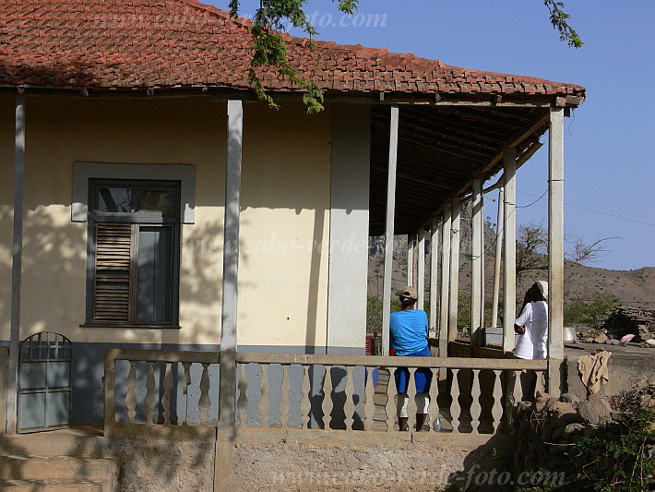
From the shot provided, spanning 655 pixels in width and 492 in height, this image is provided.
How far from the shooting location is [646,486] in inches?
222

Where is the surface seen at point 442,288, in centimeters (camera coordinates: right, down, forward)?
(220, 81, 1677)

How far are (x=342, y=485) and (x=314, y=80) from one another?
4.11 m

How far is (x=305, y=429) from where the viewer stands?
895 cm

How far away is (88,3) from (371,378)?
6322 mm

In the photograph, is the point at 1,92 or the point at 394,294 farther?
the point at 394,294

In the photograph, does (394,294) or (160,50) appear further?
(394,294)

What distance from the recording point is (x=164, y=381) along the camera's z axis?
9008mm

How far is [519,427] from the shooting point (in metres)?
8.52

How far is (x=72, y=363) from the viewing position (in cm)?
1001

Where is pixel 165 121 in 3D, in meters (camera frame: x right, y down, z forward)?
(-1.90, -1.46, 10.27)

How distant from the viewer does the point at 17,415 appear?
925 cm

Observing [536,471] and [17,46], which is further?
[17,46]

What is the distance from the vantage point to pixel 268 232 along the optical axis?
10164mm

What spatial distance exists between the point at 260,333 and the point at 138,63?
3.30 meters

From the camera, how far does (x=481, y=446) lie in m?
8.88

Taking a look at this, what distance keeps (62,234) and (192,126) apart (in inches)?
77.1

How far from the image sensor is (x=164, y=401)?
29.3 ft

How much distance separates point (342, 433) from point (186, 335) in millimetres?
2312

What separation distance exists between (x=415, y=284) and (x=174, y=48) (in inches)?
500

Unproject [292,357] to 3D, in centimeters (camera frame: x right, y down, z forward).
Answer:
(-35, 114, 895)

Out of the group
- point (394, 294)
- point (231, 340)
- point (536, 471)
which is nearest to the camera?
point (536, 471)

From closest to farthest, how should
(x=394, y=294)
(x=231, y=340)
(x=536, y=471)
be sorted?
1. (x=536, y=471)
2. (x=231, y=340)
3. (x=394, y=294)
